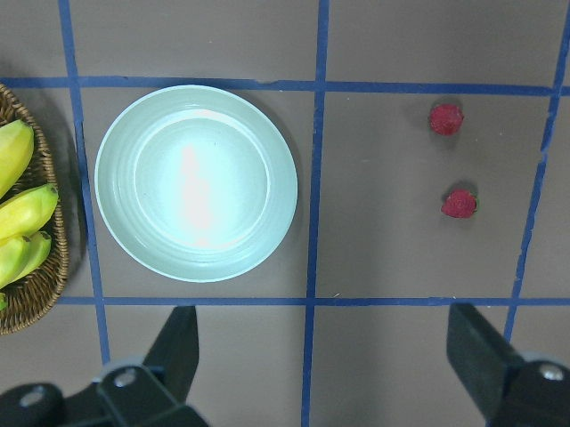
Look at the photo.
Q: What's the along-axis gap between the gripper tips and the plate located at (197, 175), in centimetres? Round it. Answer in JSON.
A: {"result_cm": 27}
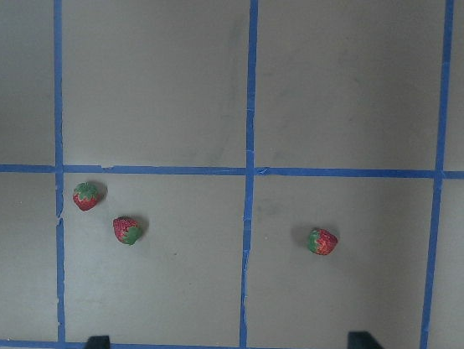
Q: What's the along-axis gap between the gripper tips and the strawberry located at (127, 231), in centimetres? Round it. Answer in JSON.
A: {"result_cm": 31}
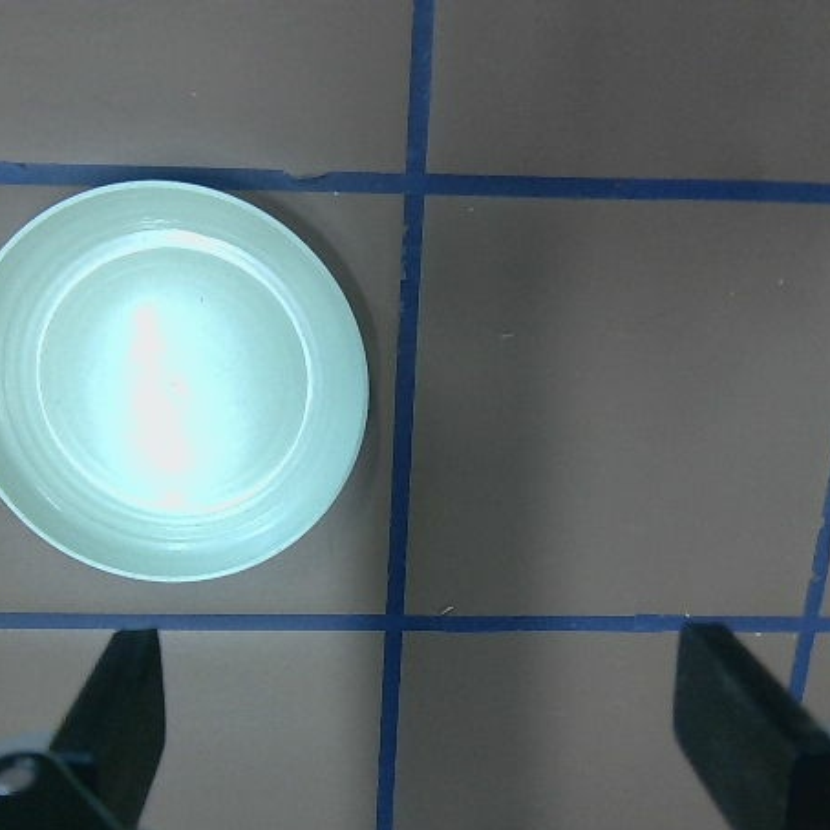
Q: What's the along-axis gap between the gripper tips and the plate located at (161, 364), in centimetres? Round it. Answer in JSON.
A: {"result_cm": 27}
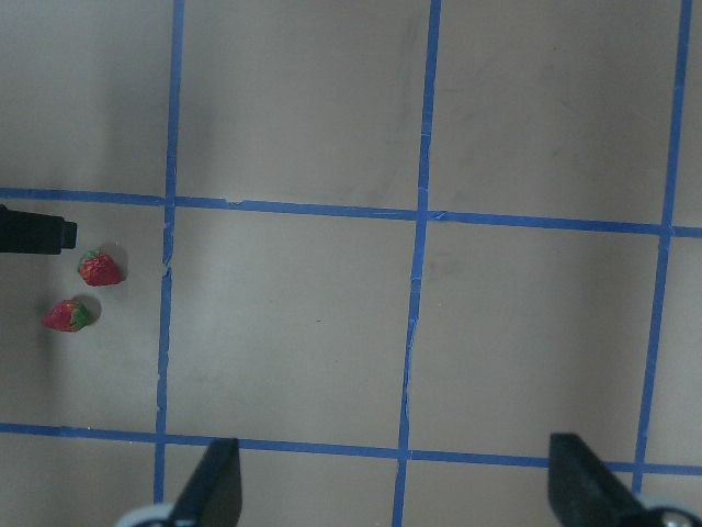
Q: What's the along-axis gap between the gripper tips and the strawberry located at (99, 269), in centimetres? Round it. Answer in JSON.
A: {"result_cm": 31}
